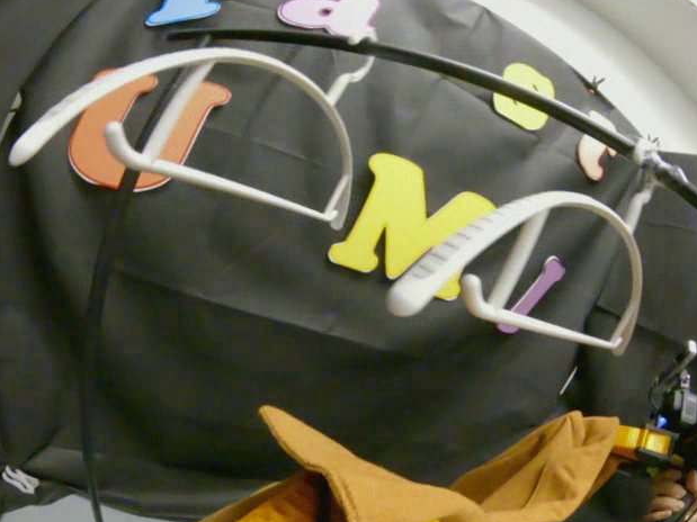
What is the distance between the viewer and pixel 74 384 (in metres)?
0.592

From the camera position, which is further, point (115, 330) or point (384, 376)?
point (384, 376)

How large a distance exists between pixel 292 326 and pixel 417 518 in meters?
0.621

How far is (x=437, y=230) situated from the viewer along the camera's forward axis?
72.8cm

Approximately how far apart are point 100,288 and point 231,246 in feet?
1.227

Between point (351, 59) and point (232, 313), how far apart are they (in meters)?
0.618

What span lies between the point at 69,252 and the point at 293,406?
60.0 cm

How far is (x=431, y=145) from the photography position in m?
0.705

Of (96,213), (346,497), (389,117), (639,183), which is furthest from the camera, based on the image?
(639,183)

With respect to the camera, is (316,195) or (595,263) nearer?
(316,195)

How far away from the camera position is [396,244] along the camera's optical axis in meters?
0.710

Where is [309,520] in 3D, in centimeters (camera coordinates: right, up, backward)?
(-1.2, -8.6, -8.1)

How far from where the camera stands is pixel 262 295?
65.8cm

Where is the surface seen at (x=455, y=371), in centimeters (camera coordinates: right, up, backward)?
(26.3, -30.0, -82.5)

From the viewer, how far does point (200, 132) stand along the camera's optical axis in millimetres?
572

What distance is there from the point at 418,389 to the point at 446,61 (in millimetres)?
785

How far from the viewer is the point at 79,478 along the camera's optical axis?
575 mm

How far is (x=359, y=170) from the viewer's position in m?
0.672

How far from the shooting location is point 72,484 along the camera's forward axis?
0.564 metres

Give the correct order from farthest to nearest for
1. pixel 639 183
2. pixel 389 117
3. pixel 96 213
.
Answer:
pixel 639 183 → pixel 389 117 → pixel 96 213

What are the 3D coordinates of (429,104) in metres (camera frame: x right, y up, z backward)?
(0.166, 0.381, -0.687)

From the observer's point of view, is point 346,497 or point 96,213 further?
point 96,213

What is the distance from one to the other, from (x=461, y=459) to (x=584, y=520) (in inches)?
20.44
